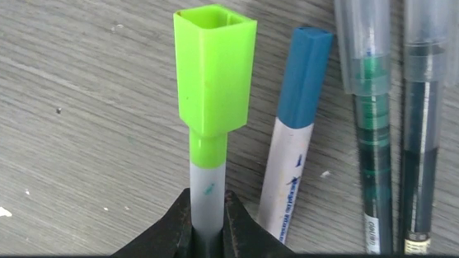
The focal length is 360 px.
Question: Toward the bright green cap at (219, 95): must the blue cap at (311, 39) shift left or right in the frame?
Answer: Left

Question: hey, quick one: if someone slid the blue cap at (311, 39) over to the bright green cap at (219, 95), would it be getting closer to the camera or farther from it?
Answer: Closer

Question: Using the bright green cap at (219, 95) as the anchor, which vertical direction in the image is the blue cap at (311, 39)? Answer up or down.
Answer: Up

Question: Would the robot find the blue cap at (311, 39) too wide for its fingers, which open to 3cm? Return a boolean.
Answer: False

